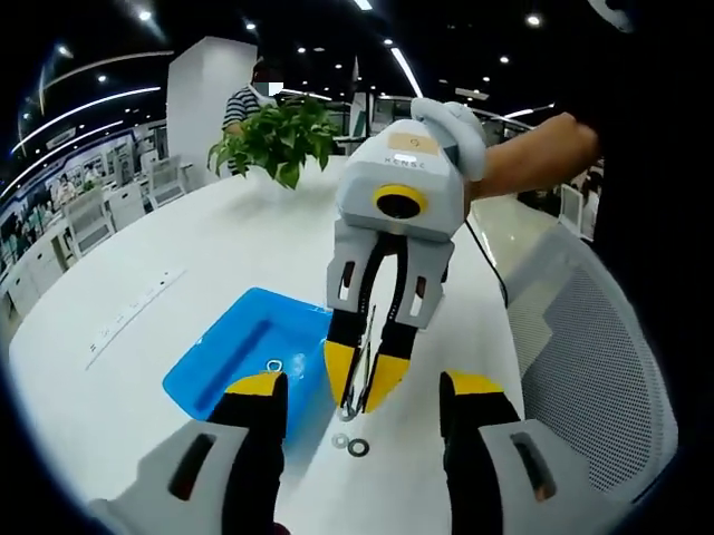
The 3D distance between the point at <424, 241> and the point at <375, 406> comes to 12 centimeters.
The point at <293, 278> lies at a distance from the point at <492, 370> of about 32 centimeters.
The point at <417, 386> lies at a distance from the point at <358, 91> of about 217 centimeters.
